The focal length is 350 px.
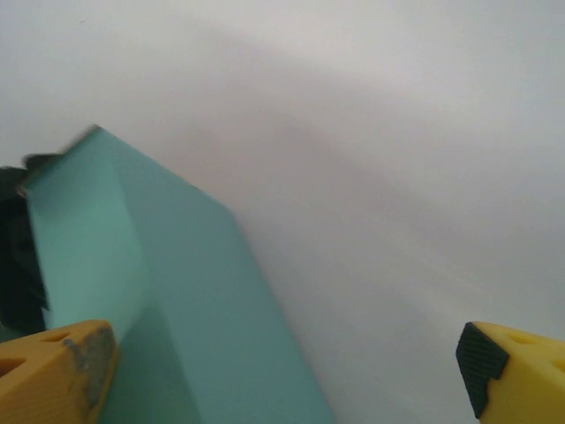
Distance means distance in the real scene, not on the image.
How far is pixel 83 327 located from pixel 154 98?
231 millimetres

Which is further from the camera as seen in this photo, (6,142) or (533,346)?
(6,142)

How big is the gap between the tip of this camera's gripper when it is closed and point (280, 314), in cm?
10.0

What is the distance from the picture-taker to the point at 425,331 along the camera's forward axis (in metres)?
0.170

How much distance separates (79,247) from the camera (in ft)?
0.394

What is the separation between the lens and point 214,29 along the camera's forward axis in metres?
0.274

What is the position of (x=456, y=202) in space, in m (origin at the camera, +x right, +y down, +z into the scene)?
(0.091, -0.005, 0.181)

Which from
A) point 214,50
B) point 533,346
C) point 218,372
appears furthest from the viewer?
point 214,50

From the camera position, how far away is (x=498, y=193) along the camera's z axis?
0.175 m

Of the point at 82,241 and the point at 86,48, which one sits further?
the point at 86,48

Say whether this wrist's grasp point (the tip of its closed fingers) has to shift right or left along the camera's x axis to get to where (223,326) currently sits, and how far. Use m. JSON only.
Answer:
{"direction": "left", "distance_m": 0.023}

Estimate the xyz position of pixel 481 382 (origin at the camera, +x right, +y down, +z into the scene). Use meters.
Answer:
(0.049, 0.042, 0.085)

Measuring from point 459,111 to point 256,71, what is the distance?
138 mm

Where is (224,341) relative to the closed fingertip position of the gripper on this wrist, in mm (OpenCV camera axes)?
(-22, 10, 29)

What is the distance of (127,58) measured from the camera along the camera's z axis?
0.986 feet

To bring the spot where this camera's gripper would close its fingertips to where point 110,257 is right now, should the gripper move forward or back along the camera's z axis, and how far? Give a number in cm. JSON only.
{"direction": "forward", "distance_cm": 2.1}

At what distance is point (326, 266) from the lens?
195 mm

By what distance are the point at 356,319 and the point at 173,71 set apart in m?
0.232

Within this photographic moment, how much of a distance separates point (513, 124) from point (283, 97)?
13.7 centimetres

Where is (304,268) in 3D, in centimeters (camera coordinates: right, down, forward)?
(1.1, 3.3, 19.9)

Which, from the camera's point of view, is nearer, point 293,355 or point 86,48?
point 293,355

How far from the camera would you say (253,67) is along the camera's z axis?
250 mm

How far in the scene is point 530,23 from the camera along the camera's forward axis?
192 mm

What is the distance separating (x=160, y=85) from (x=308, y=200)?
0.165m

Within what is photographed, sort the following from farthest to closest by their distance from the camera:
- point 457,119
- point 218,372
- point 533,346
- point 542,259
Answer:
point 457,119 → point 542,259 → point 218,372 → point 533,346

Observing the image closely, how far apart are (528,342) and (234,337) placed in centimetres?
9.2

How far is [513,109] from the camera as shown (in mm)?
183
